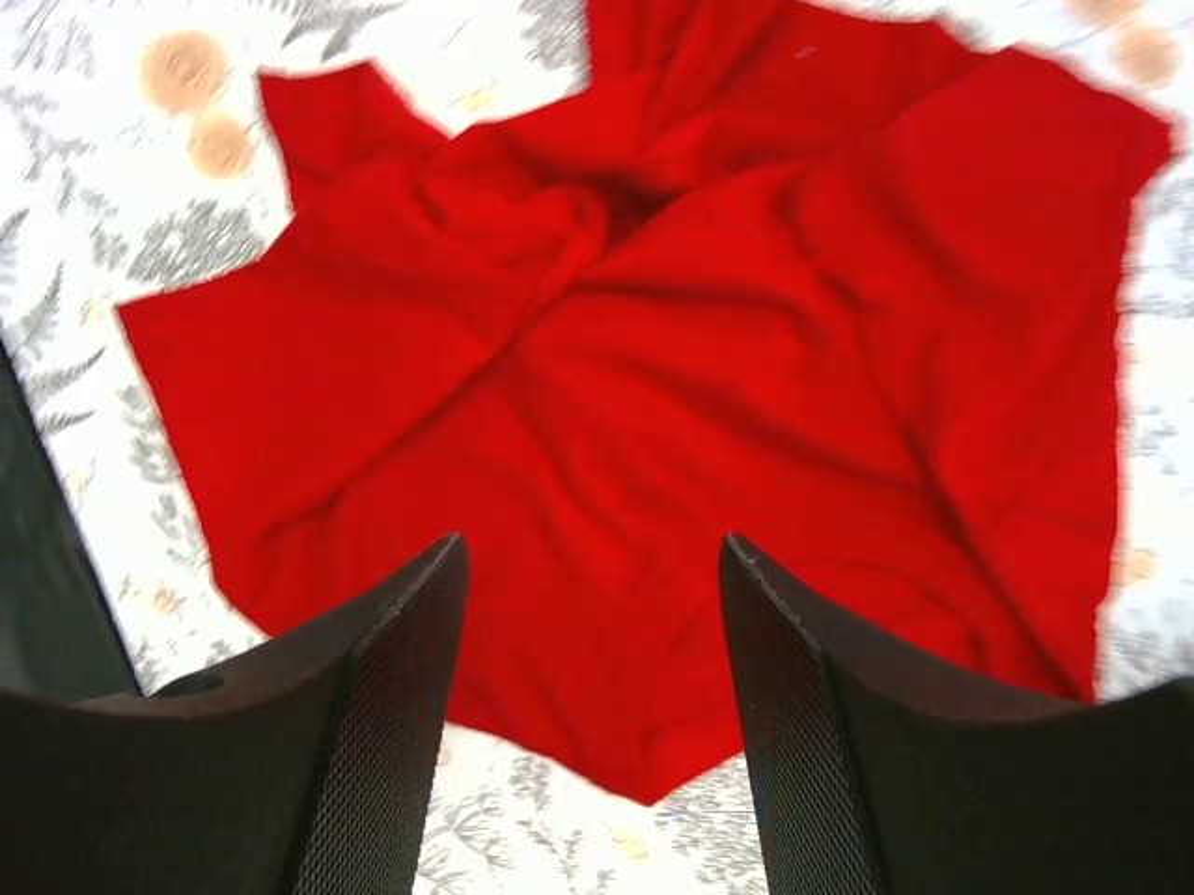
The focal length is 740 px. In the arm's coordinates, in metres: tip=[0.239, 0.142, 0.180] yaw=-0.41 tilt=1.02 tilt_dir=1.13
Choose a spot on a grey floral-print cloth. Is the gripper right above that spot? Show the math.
Grey floral-print cloth: at (142, 185)
Where the gripper would land: (577, 558)
Offset right in the picture ~ -0.192 m
Offset up in the picture ~ 0.163 m
Picture right, in the arm's axes = (cos(yaw), sin(yaw)) = (cos(-0.41), sin(-0.41)) = (0.917, -0.399)
Picture up, in the arm's axes = (-sin(yaw), cos(yaw)) = (0.399, 0.917)
Move = offset right * picture right + offset up * picture up = -0.192 * (0.917, -0.399) + 0.163 * (0.399, 0.917) = (-0.111, 0.226) m
Target = tip + move = (0.239, 0.142) + (-0.111, 0.226) = (0.128, 0.368) m
Distance to move = sqrt((-0.111)**2 + 0.226**2) = 0.252 m
Lined up (within 0.02 m)? 0.252 >= 0.02, so no
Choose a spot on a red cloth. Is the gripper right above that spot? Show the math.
Red cloth: at (777, 288)
Where the gripper would land: (577, 558)
Offset right in the picture ~ 0.075 m
Offset up in the picture ~ 0.103 m
Picture right, in the arm's axes = (cos(yaw), sin(yaw)) = (cos(-0.41), sin(-0.41)) = (0.917, -0.399)
Picture up, in the arm's axes = (-sin(yaw), cos(yaw)) = (0.399, 0.917)
Move = offset right * picture right + offset up * picture up = 0.075 * (0.917, -0.399) + 0.103 * (0.399, 0.917) = (0.110, 0.065) m
Target = tip + move = (0.239, 0.142) + (0.110, 0.065) = (0.349, 0.207) m
Distance to move = sqrt(0.110**2 + 0.065**2) = 0.128 m
Lined up (within 0.02 m)? 0.128 >= 0.02, so no
